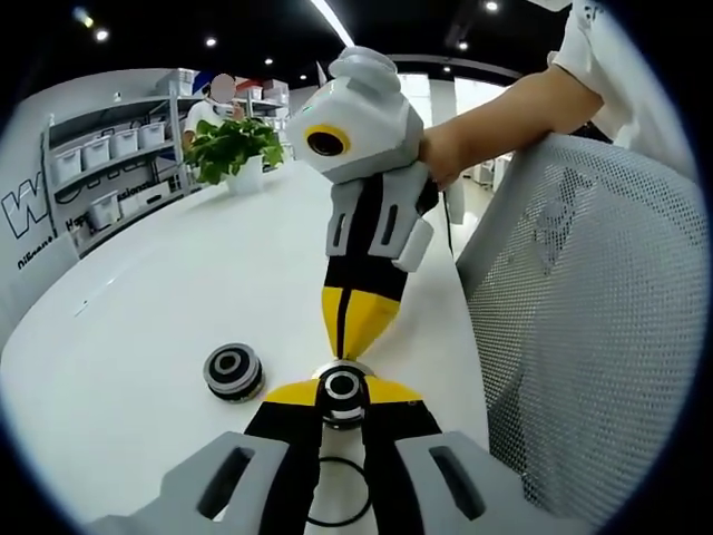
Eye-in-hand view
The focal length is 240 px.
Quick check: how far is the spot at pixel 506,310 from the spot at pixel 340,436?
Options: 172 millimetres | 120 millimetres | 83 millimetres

172 millimetres

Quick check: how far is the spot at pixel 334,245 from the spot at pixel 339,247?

7 millimetres

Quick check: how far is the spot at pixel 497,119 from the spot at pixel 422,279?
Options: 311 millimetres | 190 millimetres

190 millimetres

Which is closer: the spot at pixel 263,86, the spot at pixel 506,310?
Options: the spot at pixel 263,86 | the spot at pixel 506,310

the spot at pixel 506,310

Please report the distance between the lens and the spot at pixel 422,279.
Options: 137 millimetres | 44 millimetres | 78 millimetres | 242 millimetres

242 millimetres

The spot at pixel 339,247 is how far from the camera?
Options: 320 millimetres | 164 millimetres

164 millimetres

